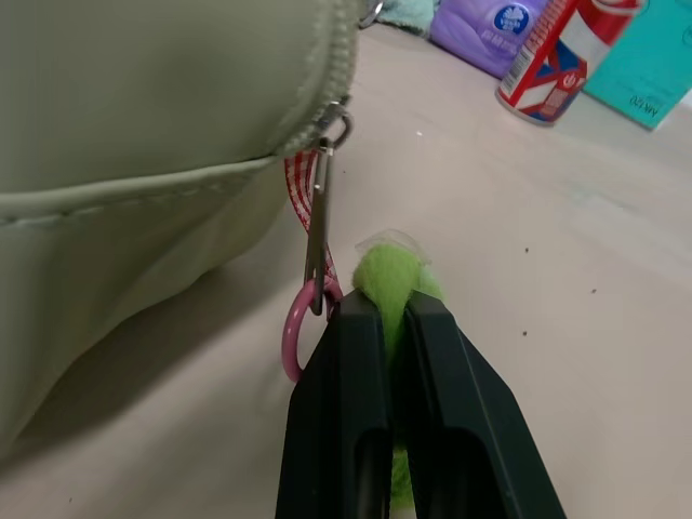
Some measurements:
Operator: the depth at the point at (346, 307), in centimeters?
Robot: 8 centimeters
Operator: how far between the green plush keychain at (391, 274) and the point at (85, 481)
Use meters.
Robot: 0.09 meters
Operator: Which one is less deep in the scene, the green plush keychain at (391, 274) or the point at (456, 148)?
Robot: The green plush keychain at (391, 274)
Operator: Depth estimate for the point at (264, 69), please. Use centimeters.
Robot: 7 centimeters
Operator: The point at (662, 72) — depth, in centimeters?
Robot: 39 centimeters
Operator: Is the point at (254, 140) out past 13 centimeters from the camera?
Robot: No
